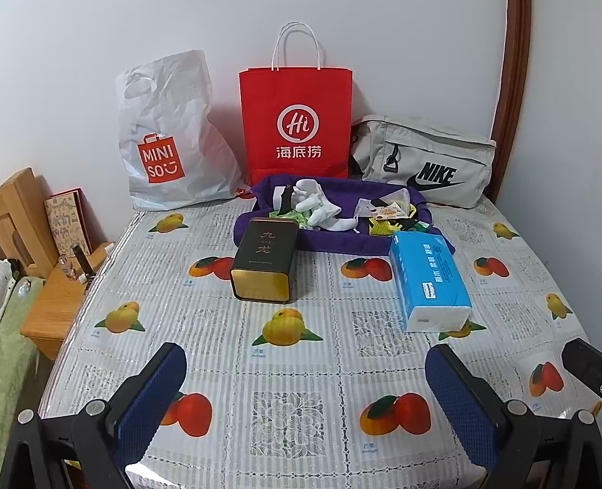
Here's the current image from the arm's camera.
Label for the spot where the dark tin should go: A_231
Which one is closer up, the worktop near x=311, y=360 or point x=235, y=309?
the worktop near x=311, y=360

camera to the dark tin near x=266, y=261 distance pls
Report lengths in mm. A rough figure will do. Spell it out.
three hundred seventy-six millimetres

the depth at the purple tray near x=339, y=243 (mm)? A rough figure will do. Spell it out.
four hundred seventy-four millimetres

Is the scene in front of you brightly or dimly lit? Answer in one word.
Brightly

i need the depth for point x=179, y=226
Report lengths in mm. A rough figure will do. Spell it out.
five hundred forty-seven millimetres

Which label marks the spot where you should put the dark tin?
The dark tin should go to the spot labelled A_231.

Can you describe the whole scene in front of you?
I see a table against a pale wall, covered with a fruit-patterned cloth. Three bags stand along the back, with a purple container of assorted items in front of them and two boxes nearer to me. My black gripper fingers show at the bottom, and there is a small wooden stand off to the left.

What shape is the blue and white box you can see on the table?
It is a rectangular box.

